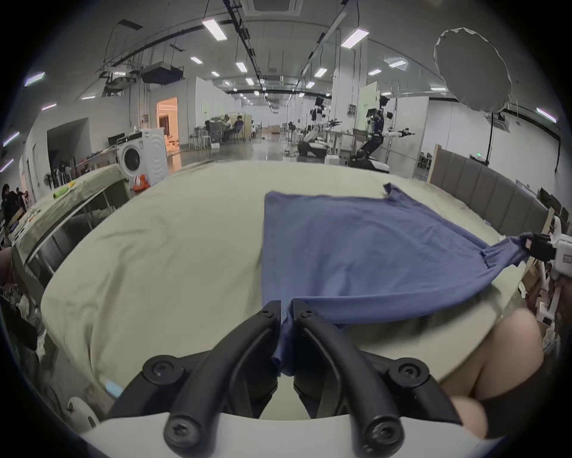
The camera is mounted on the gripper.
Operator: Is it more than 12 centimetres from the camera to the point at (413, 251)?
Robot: Yes
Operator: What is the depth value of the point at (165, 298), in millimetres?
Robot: Looks like 190 millimetres.
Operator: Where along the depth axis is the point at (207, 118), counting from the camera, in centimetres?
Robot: Somewhere near 600.8 centimetres.
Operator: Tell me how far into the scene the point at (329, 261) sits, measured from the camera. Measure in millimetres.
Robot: 270 millimetres.
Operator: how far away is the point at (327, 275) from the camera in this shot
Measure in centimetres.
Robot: The point at (327, 275) sits about 24.4 centimetres away.
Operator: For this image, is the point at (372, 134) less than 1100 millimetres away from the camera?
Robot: No
